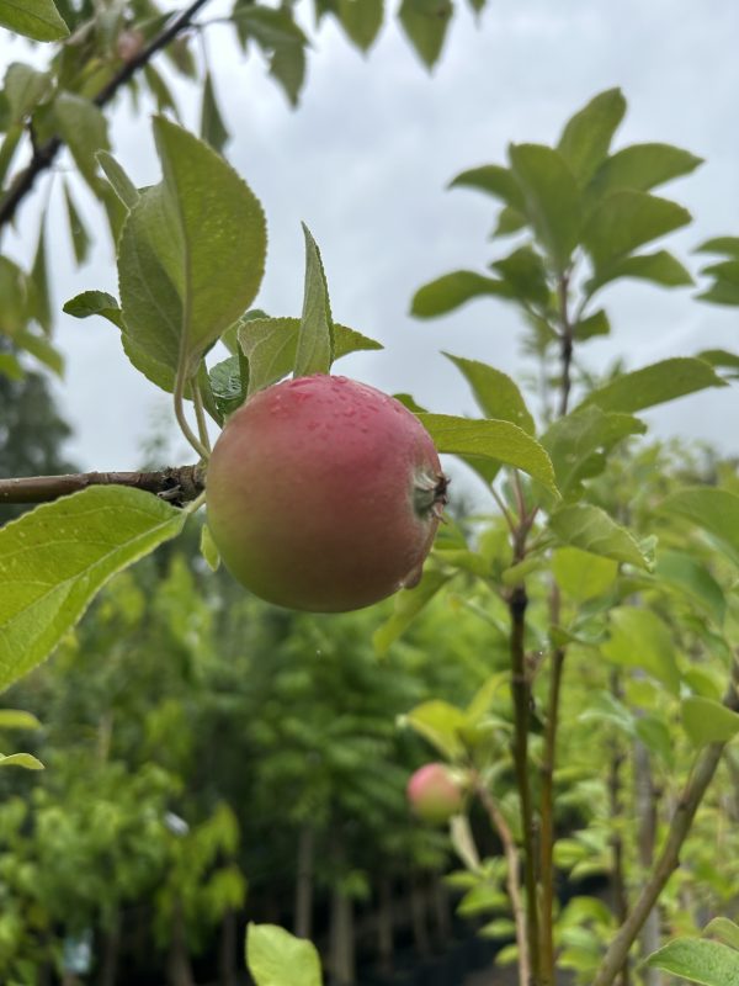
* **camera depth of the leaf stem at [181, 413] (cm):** 35.4
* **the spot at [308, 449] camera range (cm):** 31.9
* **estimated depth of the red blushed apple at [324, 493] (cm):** 31.6
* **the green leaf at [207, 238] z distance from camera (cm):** 32.4
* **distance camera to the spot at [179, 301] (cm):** 34.1
